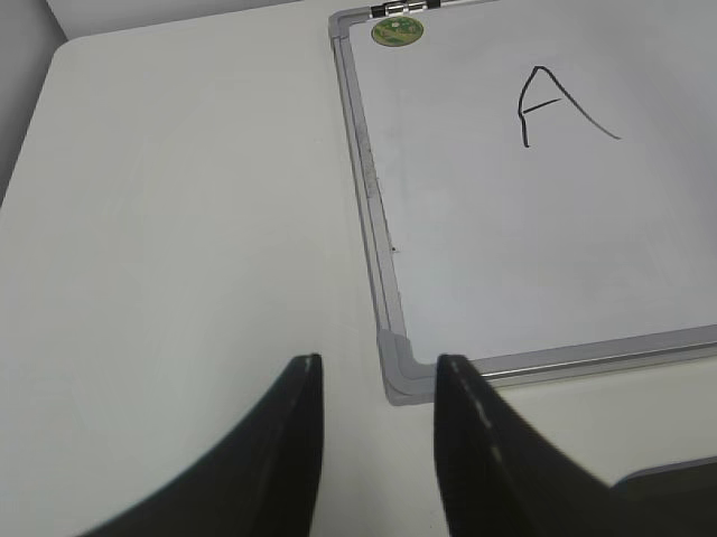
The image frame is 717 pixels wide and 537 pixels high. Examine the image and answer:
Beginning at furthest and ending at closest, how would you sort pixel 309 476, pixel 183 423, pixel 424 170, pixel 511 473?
pixel 424 170, pixel 183 423, pixel 309 476, pixel 511 473

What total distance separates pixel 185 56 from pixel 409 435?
1.567ft

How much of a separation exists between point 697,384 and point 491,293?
133mm

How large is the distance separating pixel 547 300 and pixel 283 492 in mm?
327

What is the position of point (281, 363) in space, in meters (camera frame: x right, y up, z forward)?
(-0.052, -0.076, 0.372)

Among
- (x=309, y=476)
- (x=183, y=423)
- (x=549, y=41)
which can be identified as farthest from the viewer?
(x=549, y=41)

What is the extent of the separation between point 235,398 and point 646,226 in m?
0.315

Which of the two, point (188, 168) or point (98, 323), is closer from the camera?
point (98, 323)

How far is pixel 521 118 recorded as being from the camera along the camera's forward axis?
49.0 cm

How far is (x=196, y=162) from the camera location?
0.500 metres

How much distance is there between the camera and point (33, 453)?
35.0 cm

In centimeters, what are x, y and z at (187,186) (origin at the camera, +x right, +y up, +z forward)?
(-15.0, 5.6, 48.4)

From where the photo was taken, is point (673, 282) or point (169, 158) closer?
point (673, 282)

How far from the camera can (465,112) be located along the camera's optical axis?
1.645 feet

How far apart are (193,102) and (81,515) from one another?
15.02 inches

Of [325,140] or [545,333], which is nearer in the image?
[545,333]

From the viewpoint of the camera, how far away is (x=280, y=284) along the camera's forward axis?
41.1 cm

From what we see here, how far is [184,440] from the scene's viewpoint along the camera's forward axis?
13.64 inches

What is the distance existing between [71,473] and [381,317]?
0.216 metres

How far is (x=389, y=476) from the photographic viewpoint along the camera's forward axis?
32.2 centimetres

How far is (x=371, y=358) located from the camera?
1.205 ft

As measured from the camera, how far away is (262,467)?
78 mm

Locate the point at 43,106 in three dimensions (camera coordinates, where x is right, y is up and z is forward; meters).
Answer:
(-0.326, 0.149, 0.576)
